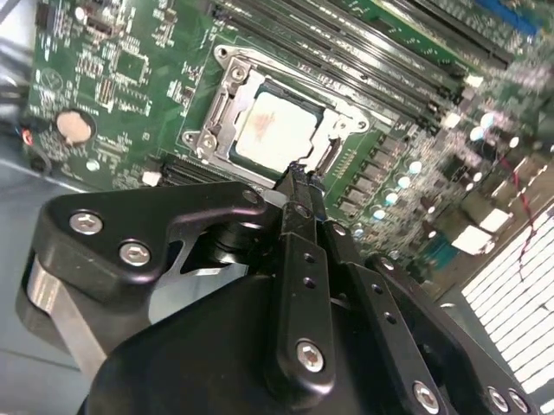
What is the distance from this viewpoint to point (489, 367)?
86 mm

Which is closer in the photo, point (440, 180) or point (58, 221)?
point (58, 221)

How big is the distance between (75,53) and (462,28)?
0.215m

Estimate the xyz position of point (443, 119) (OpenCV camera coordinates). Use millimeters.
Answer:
(98, -50, 198)

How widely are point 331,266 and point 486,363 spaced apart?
0.153ft

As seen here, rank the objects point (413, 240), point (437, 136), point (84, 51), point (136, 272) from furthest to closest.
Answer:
point (413, 240) > point (437, 136) > point (84, 51) > point (136, 272)

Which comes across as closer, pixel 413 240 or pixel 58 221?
pixel 58 221

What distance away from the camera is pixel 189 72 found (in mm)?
198

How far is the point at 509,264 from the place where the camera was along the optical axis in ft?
0.702

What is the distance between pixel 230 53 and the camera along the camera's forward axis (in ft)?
0.629

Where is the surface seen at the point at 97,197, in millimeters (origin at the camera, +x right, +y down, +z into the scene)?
(-40, -2, 77)

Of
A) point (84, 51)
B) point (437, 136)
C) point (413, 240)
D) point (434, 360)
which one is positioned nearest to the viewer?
point (434, 360)

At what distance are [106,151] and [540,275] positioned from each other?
0.275 meters

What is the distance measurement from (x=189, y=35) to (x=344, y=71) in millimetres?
89

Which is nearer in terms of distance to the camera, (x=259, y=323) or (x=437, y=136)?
(x=259, y=323)

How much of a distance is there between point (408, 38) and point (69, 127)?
20.5 centimetres

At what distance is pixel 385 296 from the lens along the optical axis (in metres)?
0.092

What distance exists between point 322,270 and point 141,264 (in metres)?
0.045

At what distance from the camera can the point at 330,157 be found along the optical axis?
222mm

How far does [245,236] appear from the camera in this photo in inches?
4.21

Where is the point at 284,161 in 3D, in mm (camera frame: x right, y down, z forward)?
(6, -29, 220)

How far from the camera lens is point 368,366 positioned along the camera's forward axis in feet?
0.241

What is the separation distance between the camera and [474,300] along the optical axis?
22.8 centimetres
